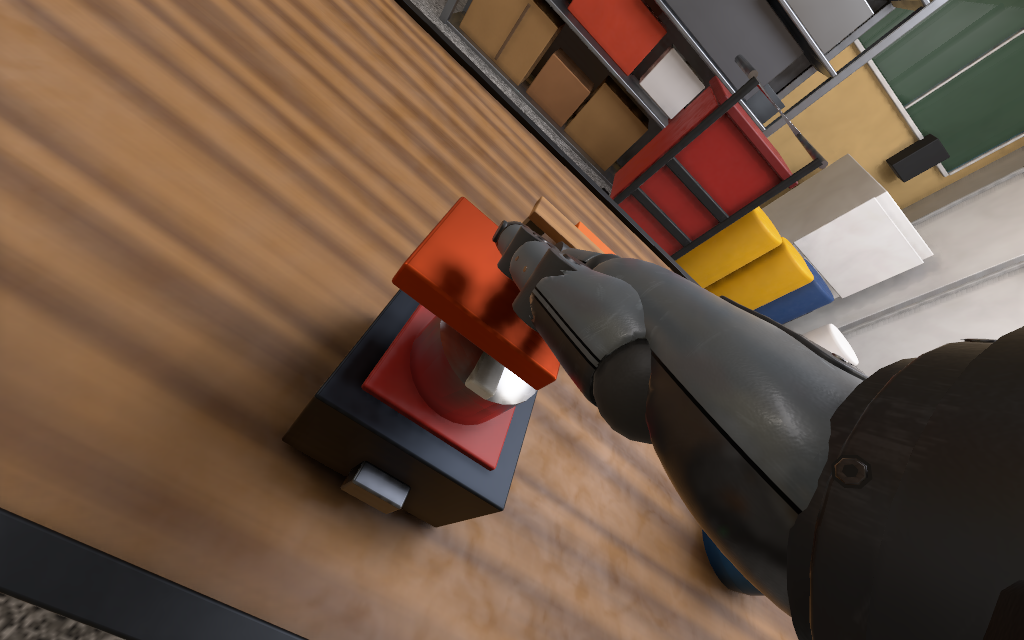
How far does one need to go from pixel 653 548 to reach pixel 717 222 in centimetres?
252.2

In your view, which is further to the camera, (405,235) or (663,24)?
(663,24)

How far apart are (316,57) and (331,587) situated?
0.556 meters

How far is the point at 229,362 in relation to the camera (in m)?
0.263

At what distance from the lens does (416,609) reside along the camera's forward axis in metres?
0.260

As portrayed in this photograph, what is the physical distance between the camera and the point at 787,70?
289.9 cm

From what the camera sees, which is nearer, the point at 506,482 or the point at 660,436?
the point at 660,436

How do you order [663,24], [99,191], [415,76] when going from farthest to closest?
[663,24], [415,76], [99,191]

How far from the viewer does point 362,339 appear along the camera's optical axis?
23.2cm

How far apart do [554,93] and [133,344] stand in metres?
3.424

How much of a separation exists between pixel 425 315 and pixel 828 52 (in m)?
3.902

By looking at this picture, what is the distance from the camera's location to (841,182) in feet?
11.624

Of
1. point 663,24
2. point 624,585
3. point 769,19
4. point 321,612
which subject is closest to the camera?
point 321,612

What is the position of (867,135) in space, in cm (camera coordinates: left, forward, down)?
(-354.2, 383.1, -183.8)

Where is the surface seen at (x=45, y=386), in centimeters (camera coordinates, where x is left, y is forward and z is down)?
(25.1, 20.7, 3.6)

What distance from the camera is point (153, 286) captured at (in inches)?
10.14

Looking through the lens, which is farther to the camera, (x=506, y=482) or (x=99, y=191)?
(x=99, y=191)

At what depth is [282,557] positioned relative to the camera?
0.232 metres

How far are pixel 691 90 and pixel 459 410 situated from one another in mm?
3423

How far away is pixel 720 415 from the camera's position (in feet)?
0.201

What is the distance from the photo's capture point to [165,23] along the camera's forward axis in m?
0.363

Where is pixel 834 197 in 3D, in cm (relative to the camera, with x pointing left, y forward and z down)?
(-293.1, 349.5, -111.3)

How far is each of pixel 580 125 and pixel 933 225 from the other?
350.2 centimetres
